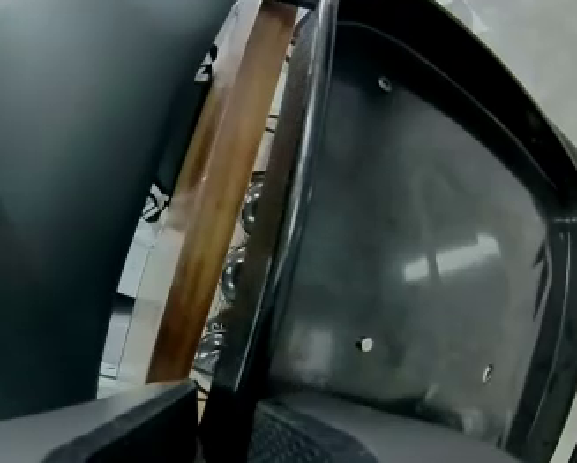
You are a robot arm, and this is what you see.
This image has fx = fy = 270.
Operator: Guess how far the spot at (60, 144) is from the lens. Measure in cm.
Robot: Approximately 11.0 centimetres.
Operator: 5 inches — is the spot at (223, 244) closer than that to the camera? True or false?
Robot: False.
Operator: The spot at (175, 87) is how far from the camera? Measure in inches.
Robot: Approximately 5.6 inches.
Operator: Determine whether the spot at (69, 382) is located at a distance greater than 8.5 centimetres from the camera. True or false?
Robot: True.
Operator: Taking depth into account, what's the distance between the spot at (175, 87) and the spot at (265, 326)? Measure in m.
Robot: Approximately 0.144 metres.
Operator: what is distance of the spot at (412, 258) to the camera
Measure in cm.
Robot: Approximately 15.3 centimetres.
